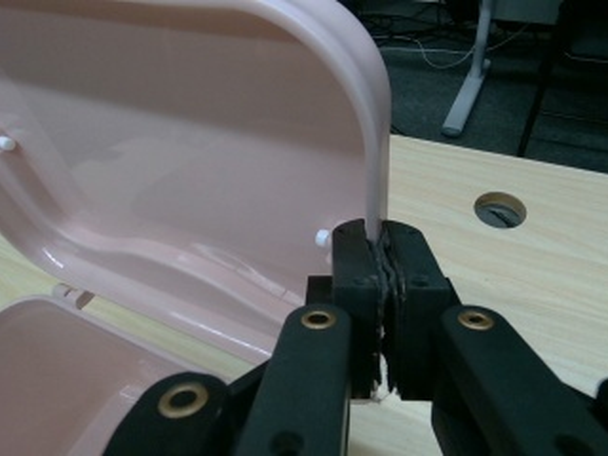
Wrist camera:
Query: hey which is further back, the point at 341,238 or the point at 230,215
Format: JSON
Result: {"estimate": "point at 230,215"}
Query: hey which is further back, the point at 225,209 or the point at 2,375
Format: JSON
Result: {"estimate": "point at 2,375"}
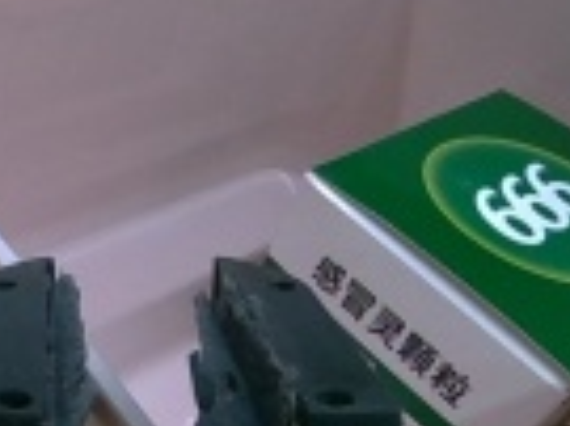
Query: hey which is further back, the point at 19,14 or the point at 158,297
Format: JSON
Result: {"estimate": "point at 158,297"}
Query: hey which is further back, the point at 470,153 or the point at 69,360
Format: JSON
Result: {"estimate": "point at 470,153"}
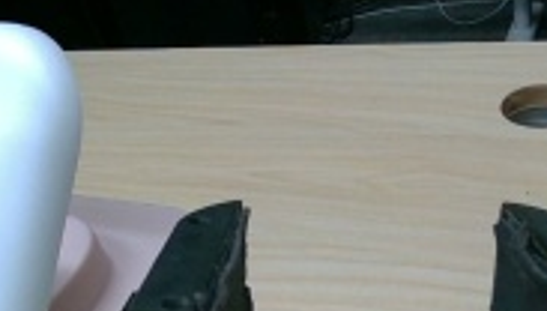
Query: hey which is further back, the point at 309,97 or the point at 252,1
Format: JSON
Result: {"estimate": "point at 252,1"}
Query: hey which is further back, the point at 267,31 or the point at 312,186
Format: JSON
Result: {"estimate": "point at 267,31"}
